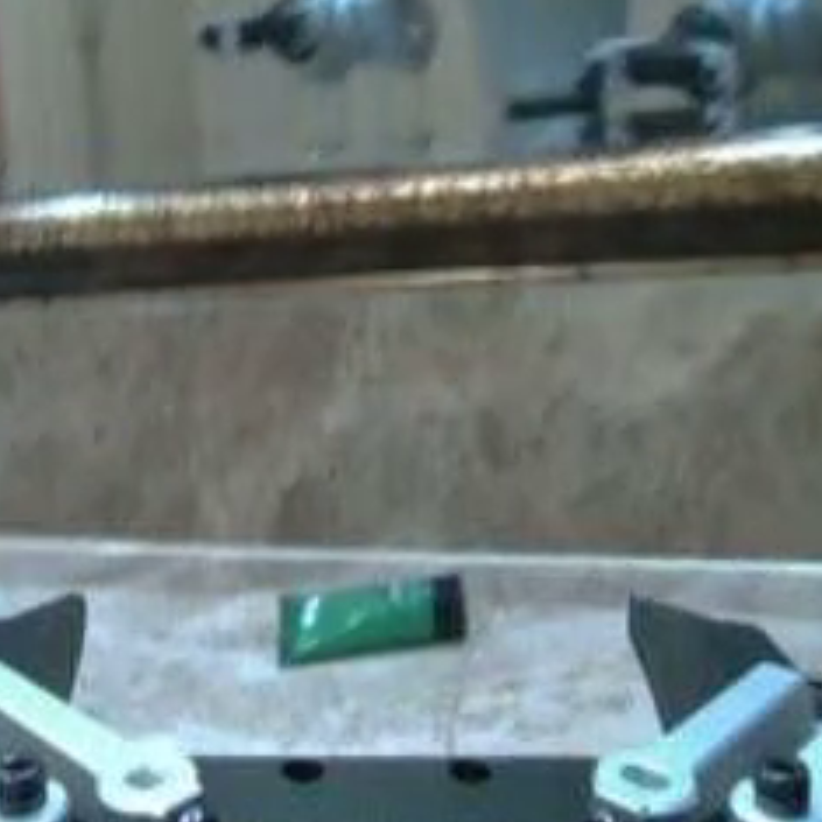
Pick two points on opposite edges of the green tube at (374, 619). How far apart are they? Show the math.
Physical size ≈ 9.9 cm
Edge pixels: (280, 632), (464, 607)
Apparent size = √((464 - 280)² + (632 - 607)²) = 186 px
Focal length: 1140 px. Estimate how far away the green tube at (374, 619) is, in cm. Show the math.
Distance from the camera = focal length × physical size / apparent size = 1140 × 9.9 / 186 = 60.7 cm
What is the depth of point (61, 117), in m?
2.77
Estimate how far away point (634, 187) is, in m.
0.61
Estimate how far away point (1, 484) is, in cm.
78.2
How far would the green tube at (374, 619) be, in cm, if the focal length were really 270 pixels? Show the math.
Distance from the camera = focal length × physical size / apparent size = 270 × 9.9 / 186 = 14.4 cm
